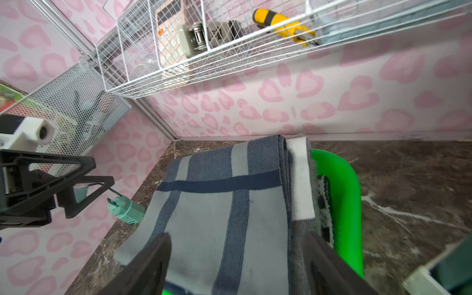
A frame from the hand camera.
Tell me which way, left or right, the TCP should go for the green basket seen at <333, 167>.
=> right
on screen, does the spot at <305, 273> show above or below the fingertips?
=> below
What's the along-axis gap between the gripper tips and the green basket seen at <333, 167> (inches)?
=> 6.1
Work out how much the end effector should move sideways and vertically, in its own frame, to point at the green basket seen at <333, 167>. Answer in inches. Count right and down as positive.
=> 6.0, 2.0
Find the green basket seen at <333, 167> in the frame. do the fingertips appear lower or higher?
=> lower
